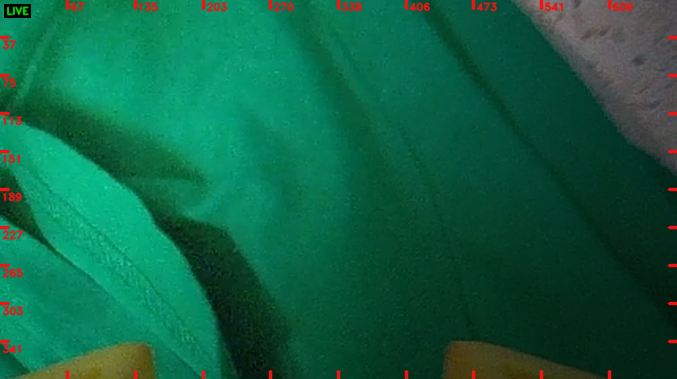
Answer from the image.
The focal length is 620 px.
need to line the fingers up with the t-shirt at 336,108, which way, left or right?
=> Right
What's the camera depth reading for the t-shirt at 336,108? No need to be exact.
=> ~180 mm
